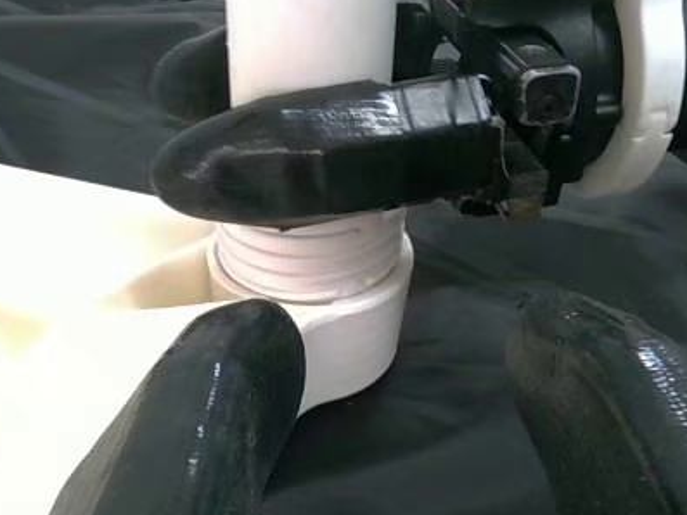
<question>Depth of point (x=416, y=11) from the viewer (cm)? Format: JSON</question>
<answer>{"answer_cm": 17.5}</answer>
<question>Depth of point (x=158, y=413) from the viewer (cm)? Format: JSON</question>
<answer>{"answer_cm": 6.6}</answer>
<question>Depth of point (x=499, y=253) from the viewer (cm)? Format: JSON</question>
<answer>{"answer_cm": 26.8}</answer>
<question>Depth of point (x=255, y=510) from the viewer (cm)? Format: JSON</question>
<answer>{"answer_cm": 7.6}</answer>
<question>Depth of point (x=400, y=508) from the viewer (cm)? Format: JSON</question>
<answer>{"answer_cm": 17.5}</answer>
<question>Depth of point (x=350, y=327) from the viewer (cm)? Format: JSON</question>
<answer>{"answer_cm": 18.2}</answer>
